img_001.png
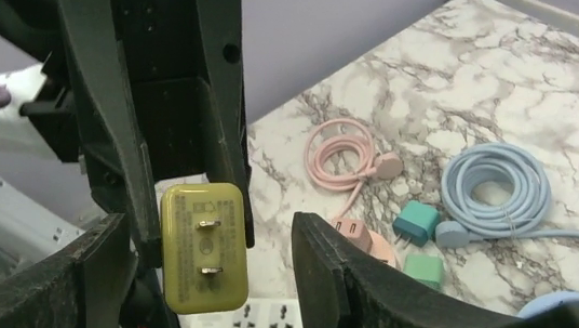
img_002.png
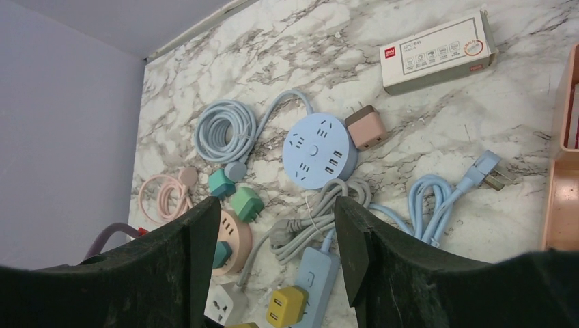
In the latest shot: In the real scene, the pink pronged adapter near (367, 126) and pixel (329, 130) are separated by 51 mm, point to point.
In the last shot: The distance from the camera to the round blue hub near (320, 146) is 407 mm.
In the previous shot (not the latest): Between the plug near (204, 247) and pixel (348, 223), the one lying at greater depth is pixel (348, 223).
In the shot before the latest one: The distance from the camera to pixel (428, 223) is 587 mm.
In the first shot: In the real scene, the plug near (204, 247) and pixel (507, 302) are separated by 480 mm, point to point.
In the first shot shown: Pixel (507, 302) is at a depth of 527 mm.
